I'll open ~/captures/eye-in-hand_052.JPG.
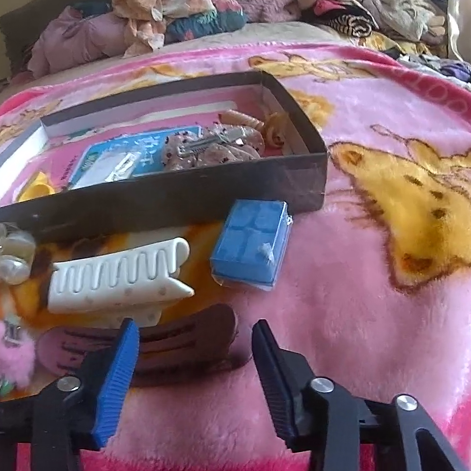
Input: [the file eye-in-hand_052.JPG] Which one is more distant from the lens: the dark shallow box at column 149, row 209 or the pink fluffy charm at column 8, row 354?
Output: The dark shallow box
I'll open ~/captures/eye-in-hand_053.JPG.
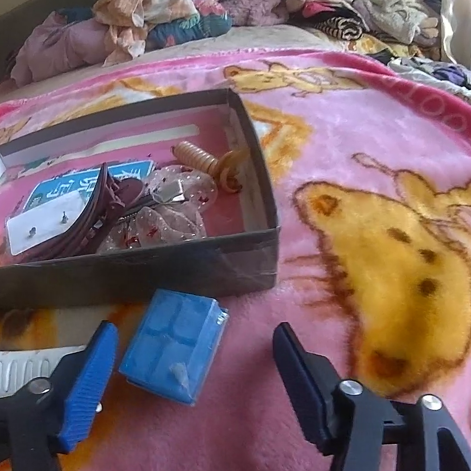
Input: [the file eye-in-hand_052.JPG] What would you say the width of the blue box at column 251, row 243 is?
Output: Around 0.033m
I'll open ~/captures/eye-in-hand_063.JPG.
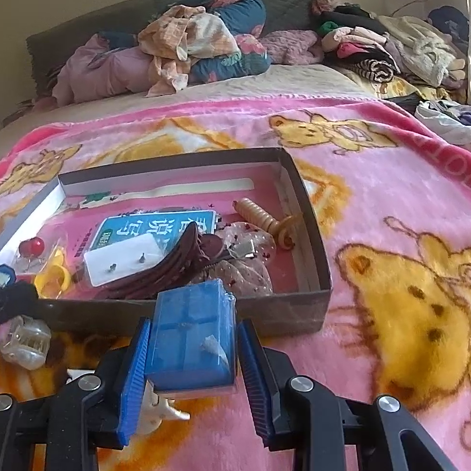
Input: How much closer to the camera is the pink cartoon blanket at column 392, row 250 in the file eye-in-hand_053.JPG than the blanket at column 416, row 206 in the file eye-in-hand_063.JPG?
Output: 0.114m
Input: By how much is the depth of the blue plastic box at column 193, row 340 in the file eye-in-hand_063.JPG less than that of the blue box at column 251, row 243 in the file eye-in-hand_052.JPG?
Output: 0.035m
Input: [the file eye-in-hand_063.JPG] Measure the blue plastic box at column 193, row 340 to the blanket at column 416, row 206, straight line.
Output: Around 0.298m
